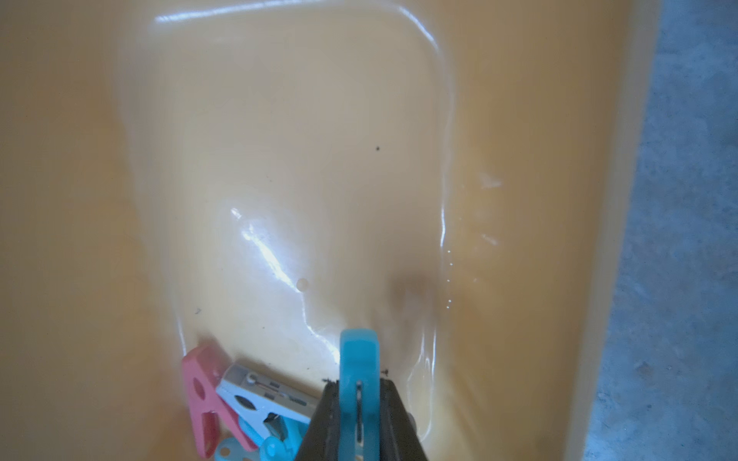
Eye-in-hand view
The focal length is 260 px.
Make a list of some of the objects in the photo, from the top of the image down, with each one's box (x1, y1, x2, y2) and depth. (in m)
pink clothespin: [182, 343, 258, 458], 0.124 m
white clothespin: [216, 363, 318, 439], 0.123 m

